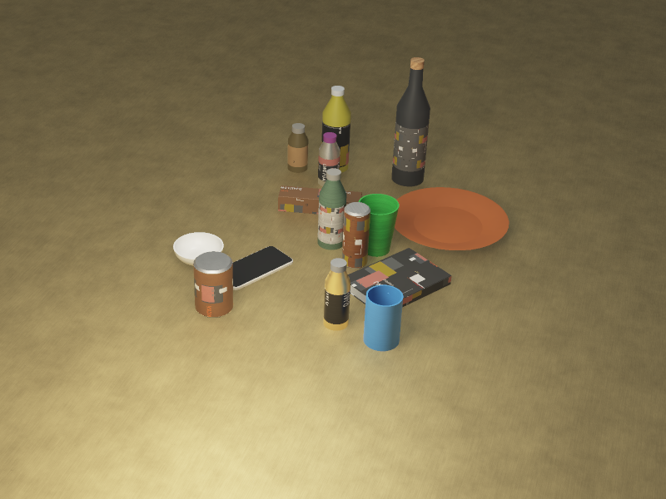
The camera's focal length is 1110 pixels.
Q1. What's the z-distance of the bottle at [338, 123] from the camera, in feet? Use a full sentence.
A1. The bottle at [338, 123] is at a depth of 8 feet.

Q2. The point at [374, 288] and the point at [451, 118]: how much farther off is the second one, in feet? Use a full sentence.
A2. From the viewpoint, the point at [451, 118] is farther than the point at [374, 288] by approximately 3 feet.

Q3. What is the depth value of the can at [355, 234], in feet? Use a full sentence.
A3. Along the camera's viewing axis, the can at [355, 234] is 7 feet out.

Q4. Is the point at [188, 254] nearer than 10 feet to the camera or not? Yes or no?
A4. Yes.

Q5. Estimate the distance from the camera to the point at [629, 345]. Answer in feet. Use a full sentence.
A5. The estimated depth of the point at [629, 345] from the camera is 7 feet.

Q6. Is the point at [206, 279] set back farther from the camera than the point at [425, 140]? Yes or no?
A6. No.

